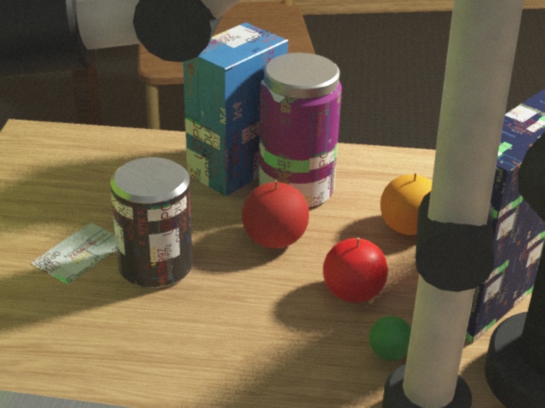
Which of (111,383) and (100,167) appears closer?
(111,383)

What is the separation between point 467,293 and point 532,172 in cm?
11.1

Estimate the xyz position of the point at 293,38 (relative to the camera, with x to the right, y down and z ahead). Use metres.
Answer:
(0.053, -0.424, 2.401)

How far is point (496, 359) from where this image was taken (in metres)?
0.80

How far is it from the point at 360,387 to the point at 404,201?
0.22 metres

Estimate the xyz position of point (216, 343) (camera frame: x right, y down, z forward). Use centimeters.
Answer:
(-5.1, 12.8, 85.7)

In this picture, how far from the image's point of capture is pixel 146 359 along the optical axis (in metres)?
0.84

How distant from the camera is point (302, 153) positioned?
981mm

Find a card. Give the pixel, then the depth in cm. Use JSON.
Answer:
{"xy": [77, 253], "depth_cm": 95.7}

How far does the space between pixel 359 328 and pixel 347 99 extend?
226.7 centimetres

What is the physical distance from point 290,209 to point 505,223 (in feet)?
0.74

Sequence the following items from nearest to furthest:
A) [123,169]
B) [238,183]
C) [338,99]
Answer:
[123,169]
[338,99]
[238,183]

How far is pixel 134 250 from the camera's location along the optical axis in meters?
0.89

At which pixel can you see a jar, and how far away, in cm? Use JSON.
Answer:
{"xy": [300, 124], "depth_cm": 96.1}

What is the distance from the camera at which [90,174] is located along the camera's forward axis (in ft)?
3.53

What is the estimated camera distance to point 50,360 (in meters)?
0.83

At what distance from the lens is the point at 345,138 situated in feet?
9.47

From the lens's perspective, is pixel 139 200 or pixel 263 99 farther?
pixel 263 99

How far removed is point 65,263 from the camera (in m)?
0.94
